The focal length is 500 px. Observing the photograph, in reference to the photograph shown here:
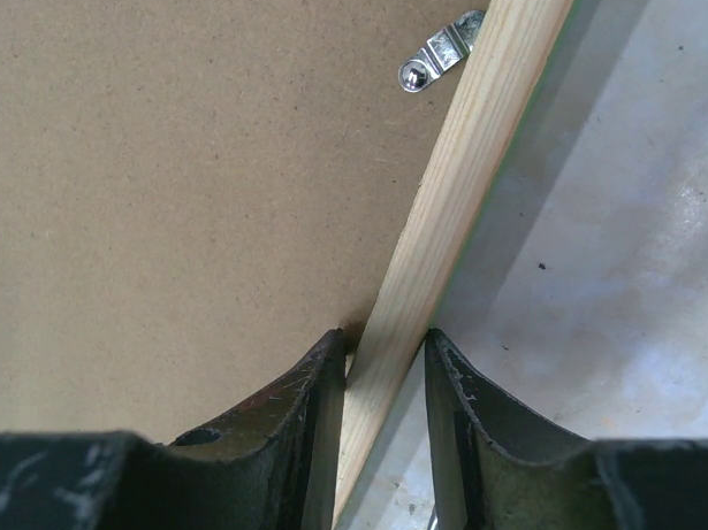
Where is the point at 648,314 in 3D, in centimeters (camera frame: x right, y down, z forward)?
(7.6, 1.3, 12.2)

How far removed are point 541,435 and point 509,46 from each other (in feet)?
0.25

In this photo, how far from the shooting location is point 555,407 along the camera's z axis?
142 millimetres

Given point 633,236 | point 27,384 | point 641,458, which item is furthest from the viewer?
point 27,384

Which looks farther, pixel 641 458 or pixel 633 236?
pixel 633 236

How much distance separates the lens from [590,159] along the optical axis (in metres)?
0.12

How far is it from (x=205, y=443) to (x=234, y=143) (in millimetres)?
95

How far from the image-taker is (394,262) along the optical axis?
127 millimetres

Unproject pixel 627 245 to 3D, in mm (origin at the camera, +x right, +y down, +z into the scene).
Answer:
(68, -5, 118)

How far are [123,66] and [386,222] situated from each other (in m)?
0.09

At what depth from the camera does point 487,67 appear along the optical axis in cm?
10.2

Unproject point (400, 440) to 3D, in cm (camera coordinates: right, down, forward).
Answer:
(1.6, 6.1, 17.1)

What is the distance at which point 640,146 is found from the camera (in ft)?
0.36

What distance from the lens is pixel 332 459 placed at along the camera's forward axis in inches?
4.44

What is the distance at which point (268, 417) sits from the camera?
83mm

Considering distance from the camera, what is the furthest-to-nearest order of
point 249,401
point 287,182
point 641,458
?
point 287,182
point 249,401
point 641,458

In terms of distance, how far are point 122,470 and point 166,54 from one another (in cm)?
13.4

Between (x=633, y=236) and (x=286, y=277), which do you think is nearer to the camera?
(x=633, y=236)

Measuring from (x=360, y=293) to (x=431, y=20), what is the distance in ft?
0.24

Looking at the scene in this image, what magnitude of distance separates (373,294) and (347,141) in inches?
1.69

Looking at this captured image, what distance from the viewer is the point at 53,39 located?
156 mm

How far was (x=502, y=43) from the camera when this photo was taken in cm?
9.9

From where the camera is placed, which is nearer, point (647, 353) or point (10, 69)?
point (647, 353)
